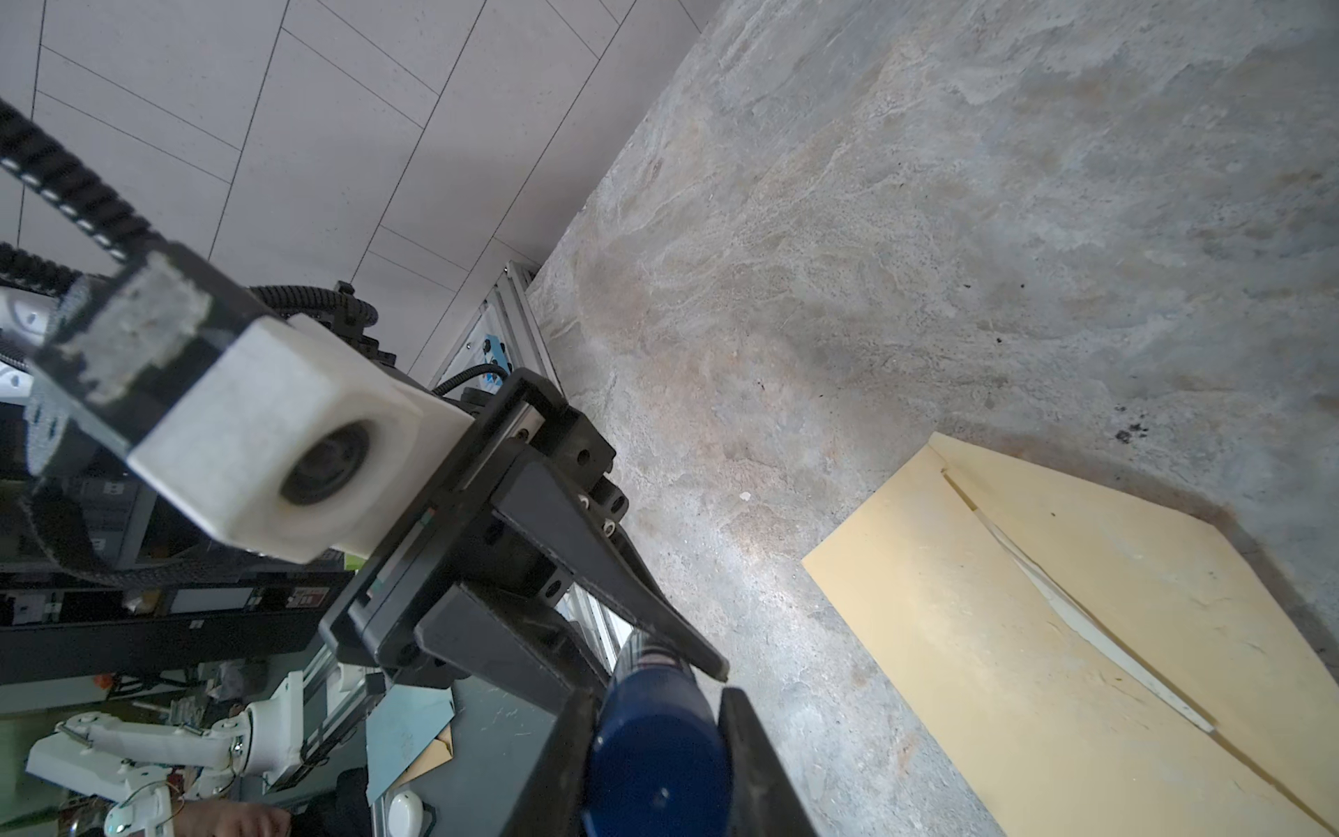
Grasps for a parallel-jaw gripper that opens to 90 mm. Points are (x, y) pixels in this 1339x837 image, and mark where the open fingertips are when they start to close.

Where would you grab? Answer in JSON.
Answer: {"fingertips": [[965, 490], [983, 415]]}

